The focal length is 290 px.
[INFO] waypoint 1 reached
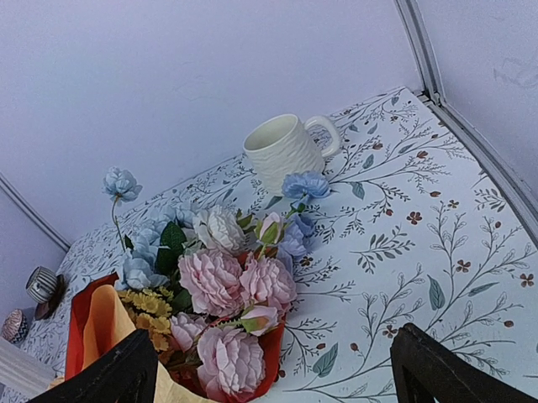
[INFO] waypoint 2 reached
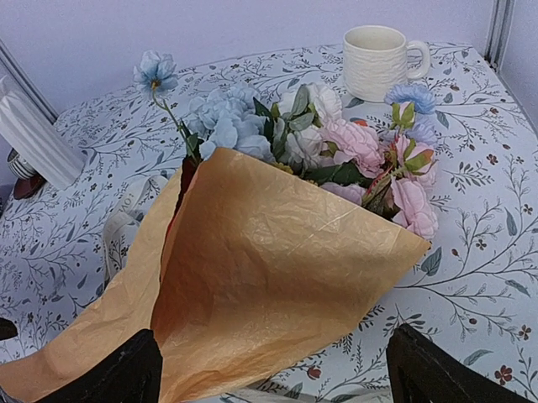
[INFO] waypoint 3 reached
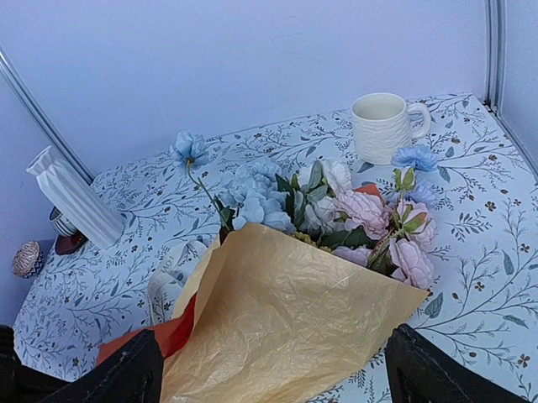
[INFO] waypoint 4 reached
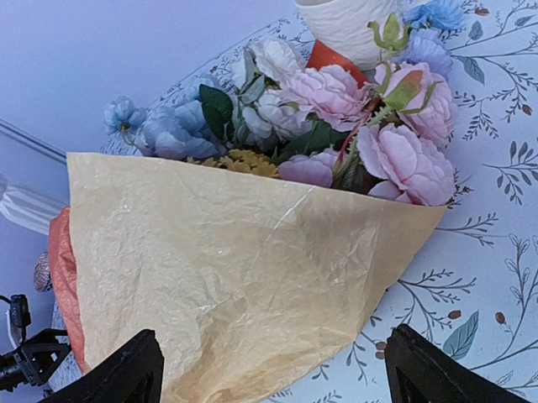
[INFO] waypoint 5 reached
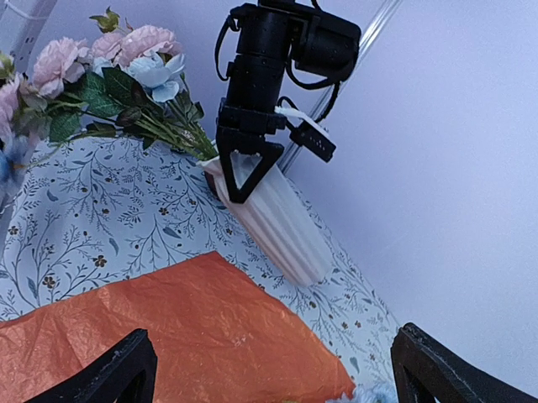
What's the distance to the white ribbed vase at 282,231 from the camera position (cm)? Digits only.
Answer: 34.8
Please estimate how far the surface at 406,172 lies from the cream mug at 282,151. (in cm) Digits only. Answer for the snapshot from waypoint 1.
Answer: 16.0
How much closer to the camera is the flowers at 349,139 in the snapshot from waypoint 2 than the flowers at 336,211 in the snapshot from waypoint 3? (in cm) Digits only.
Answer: 7.5
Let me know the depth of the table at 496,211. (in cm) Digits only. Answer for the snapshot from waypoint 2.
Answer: 24.7
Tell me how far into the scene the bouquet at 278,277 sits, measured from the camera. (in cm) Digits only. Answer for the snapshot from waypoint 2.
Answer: 22.1
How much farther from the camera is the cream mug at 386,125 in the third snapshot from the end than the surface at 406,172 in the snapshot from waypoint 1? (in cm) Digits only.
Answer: 5.6
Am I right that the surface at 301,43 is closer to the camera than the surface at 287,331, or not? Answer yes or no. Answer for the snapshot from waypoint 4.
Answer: No
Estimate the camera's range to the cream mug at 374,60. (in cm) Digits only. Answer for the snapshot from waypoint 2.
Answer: 32.0
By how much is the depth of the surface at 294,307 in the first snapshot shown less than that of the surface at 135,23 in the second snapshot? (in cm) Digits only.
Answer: 20.9
